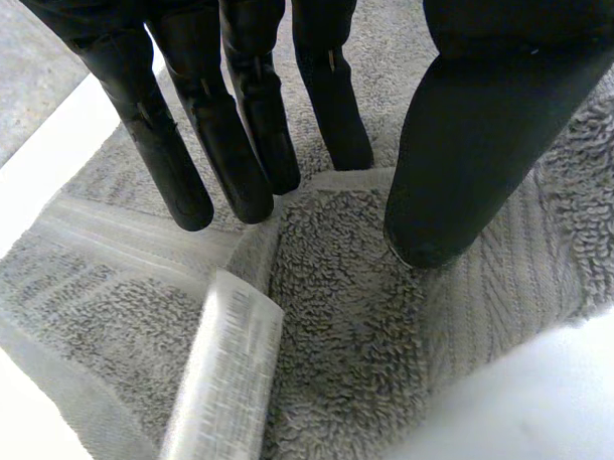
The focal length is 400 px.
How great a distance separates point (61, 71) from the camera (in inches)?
22.91

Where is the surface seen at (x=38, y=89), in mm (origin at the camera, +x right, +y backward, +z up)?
(-380, -565, 200)

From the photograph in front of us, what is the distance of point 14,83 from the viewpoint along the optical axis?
21.48 inches

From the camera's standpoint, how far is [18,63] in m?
0.544

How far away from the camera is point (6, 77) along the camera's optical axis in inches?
21.19

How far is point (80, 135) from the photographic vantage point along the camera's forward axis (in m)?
0.453

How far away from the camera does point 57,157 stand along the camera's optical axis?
0.451 m

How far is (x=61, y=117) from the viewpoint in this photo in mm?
543

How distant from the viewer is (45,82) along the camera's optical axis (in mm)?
570

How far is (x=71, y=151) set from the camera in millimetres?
435
